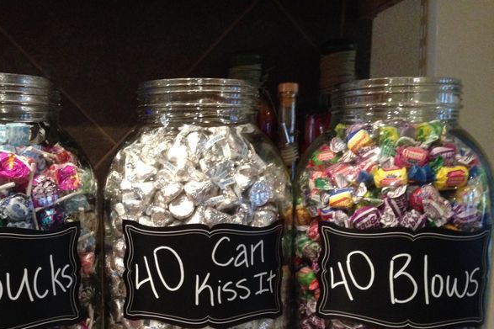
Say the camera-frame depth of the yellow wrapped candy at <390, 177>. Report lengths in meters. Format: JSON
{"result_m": 0.660}

